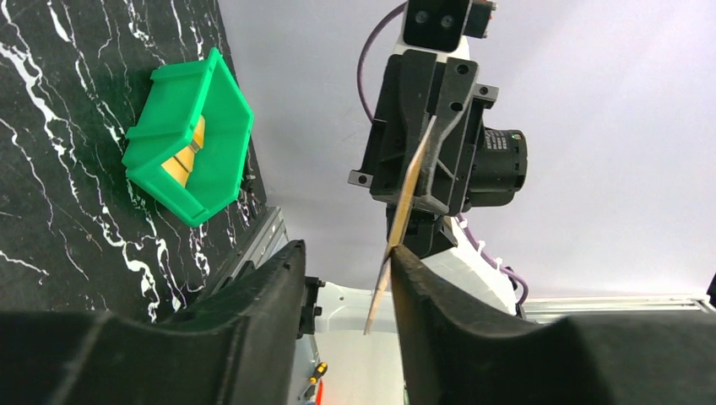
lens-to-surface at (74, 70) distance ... 32.9 centimetres
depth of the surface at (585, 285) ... 86.3 centimetres
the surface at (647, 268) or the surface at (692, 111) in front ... The surface at (692, 111)
